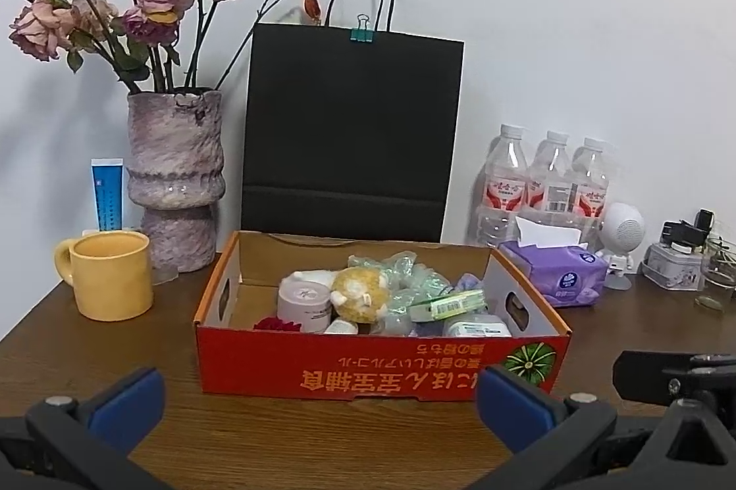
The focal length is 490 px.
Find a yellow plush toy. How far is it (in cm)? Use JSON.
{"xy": [360, 293], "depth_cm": 47.1}
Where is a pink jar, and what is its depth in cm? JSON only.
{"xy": [305, 303], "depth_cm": 47.8}
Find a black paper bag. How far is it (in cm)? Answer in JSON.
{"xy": [353, 131], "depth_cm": 57.5}
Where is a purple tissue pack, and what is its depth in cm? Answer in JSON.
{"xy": [564, 272], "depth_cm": 59.1}
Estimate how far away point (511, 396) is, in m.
0.116
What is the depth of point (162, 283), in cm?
61.3
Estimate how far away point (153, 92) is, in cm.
55.4
